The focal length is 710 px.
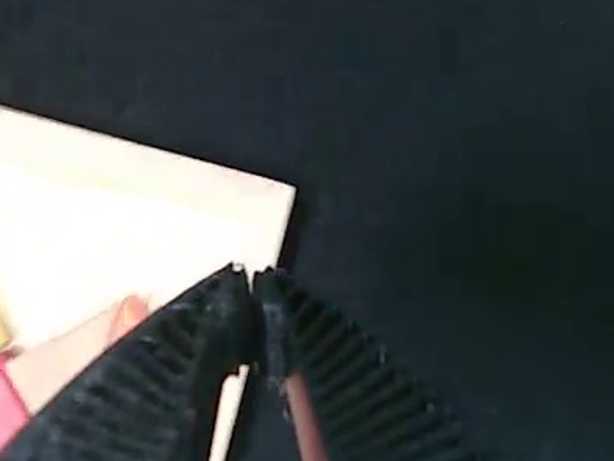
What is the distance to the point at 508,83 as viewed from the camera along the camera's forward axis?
194 mm

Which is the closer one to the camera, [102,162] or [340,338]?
[340,338]

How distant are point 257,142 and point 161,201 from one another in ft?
0.10

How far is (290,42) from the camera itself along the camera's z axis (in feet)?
0.63

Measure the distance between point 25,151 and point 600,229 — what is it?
0.16 meters

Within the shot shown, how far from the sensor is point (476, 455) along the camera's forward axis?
0.291 ft

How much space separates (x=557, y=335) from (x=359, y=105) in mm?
83

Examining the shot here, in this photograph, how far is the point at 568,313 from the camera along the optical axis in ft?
0.64

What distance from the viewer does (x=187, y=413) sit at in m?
0.09

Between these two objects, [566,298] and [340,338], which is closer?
[340,338]

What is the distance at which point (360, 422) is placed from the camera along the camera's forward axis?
94mm

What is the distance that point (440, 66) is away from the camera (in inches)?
7.60

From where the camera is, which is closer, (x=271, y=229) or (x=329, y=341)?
(x=329, y=341)

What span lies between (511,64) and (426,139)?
3.2 centimetres

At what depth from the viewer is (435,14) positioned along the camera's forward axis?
0.19 m

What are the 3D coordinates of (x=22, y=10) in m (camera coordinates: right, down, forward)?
(-0.078, -0.061, 0.191)

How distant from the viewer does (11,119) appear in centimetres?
18.8

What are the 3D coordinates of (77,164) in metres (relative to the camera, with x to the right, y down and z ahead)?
(-0.062, -0.018, 0.190)

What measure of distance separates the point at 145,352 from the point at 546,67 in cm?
14.1

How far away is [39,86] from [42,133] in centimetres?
1.4

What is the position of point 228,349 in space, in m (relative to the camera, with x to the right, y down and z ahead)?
(-0.013, 0.019, 0.116)
